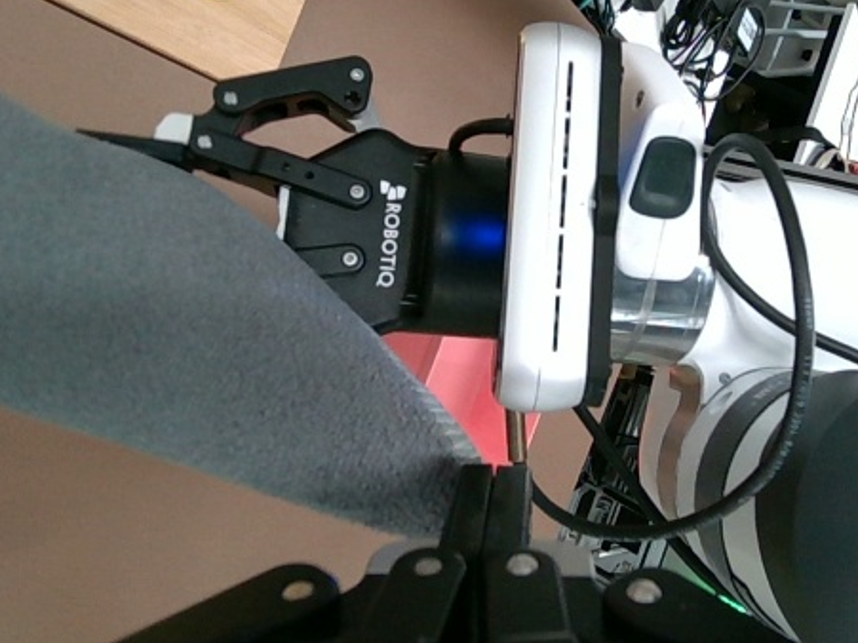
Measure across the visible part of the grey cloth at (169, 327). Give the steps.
Physical size: about 6.3 cm
Endpoints: (119, 441), (227, 198)
Apparent size = sqrt((227 - 119)^2 + (441 - 198)^2) = 266 px
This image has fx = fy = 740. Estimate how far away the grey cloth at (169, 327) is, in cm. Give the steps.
Depth = focal length * physical size / apparent size = 740 * 6.3 / 266 = 17.5 cm
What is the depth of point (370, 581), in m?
0.121
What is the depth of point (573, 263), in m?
0.240
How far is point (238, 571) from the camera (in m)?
0.752
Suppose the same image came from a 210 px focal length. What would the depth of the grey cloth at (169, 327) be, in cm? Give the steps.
Depth = focal length * physical size / apparent size = 210 * 6.3 / 266 = 5.0 cm
